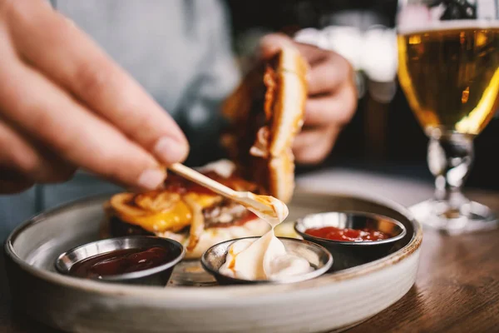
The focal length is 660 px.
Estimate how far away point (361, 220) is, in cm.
38.9
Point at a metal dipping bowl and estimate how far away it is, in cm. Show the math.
Position in the image: (126, 244)
Endpoints: (58, 257), (181, 259)
Size in pixels = sqrt((181 - 58)**2 + (259 - 257)**2) = 123 px
True size ~ 6.3 cm
Distance = focal length * true size / size in pixels = 660 * 6.3 / 123 = 33.8 cm
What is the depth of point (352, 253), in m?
0.35
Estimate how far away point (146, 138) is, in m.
0.29
